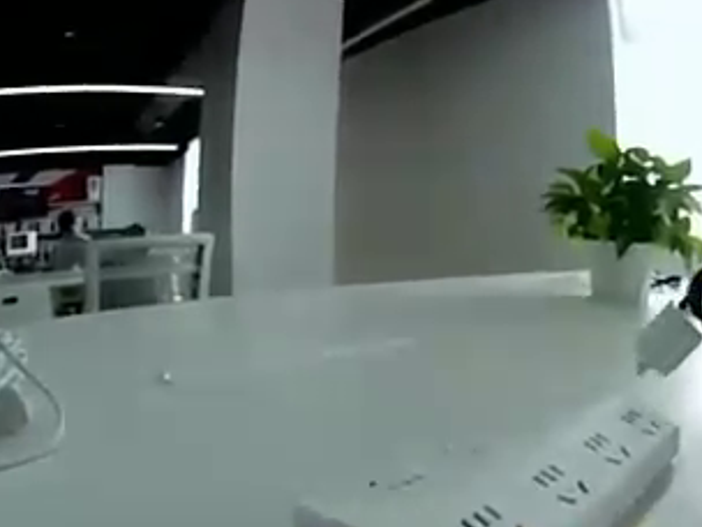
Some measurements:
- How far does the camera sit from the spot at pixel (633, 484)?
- approx. 18.7 centimeters
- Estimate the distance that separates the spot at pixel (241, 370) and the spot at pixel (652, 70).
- approx. 259.3 centimeters
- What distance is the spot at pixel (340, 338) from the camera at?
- approx. 60.8 centimeters
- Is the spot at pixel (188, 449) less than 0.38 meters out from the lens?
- yes
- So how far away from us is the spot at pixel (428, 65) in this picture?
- approx. 329.0 centimeters
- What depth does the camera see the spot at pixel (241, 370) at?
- approx. 47.5 centimeters
